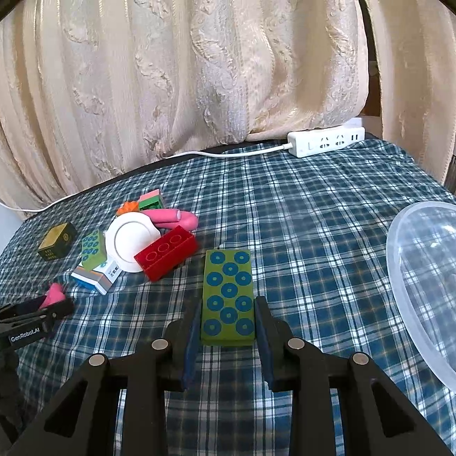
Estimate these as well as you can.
Input: Can you tell how far the green block @ x=227, y=304 is from the camera? I need it in centimeters. Return JSON.
Output: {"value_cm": 11.1}
Input: Compute the depth of the white lid @ x=132, y=232 in camera coordinates. I need it in centimeters. Return JSON.
Output: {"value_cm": 21.9}
Input: Is the breadth of the green block @ x=227, y=304 smaller than 4 cm? Return JSON.
Output: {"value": true}
